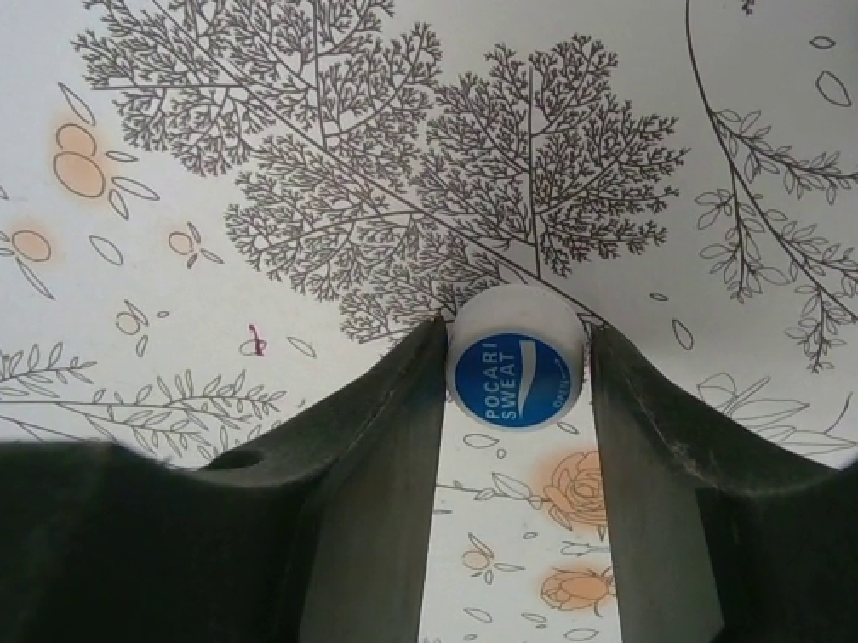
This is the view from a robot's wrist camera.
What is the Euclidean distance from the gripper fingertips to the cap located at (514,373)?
17 mm.
